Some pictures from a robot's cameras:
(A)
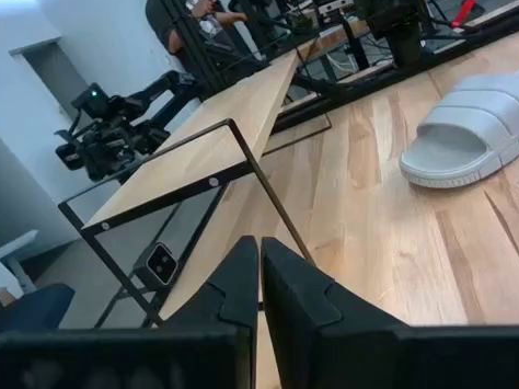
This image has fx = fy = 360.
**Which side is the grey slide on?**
Right

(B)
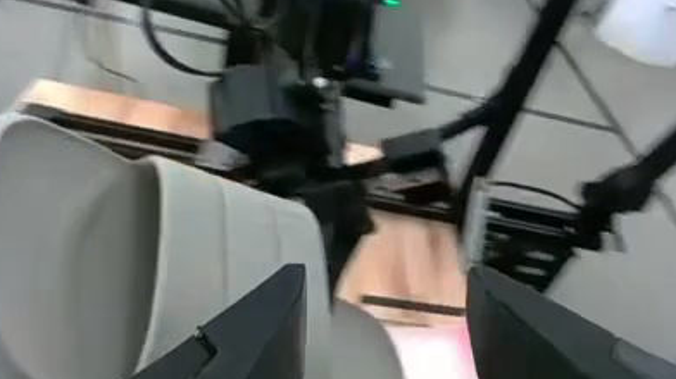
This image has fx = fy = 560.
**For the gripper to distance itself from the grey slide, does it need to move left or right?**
Right

